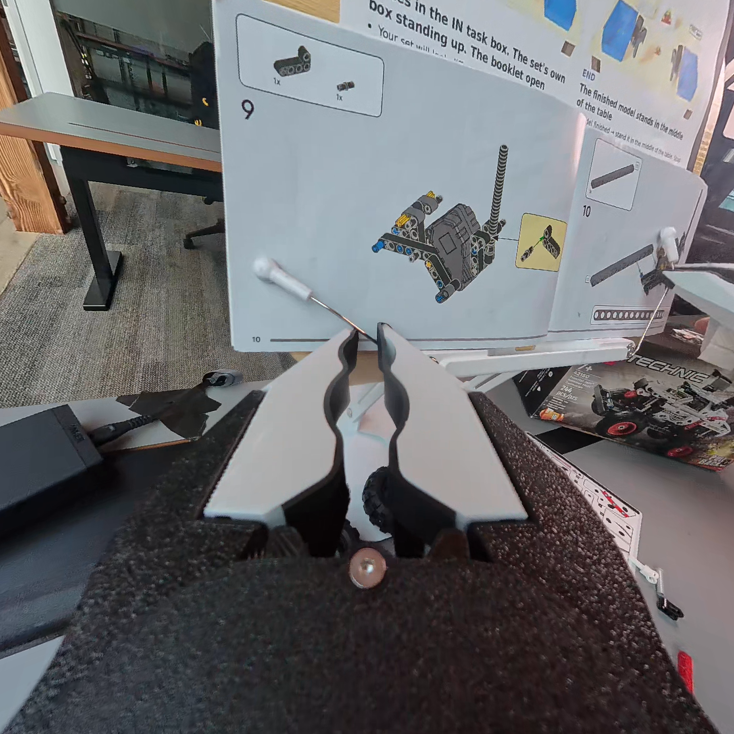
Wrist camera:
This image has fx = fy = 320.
[INFO] the black power adapter located at x=35, y=456 z distance from camera: 21.9 cm
[INFO] camera-to-instruction booklet located at x=361, y=196 distance: 13.4 cm
[INFO] the printed sheet located at x=485, y=31 depth: 14.4 cm
[INFO] line length the instruction booklet located at x=361, y=196 to the white book stand located at x=538, y=353: 14.2 cm
[INFO] the sticker sheet located at x=600, y=497 depth: 34.0 cm
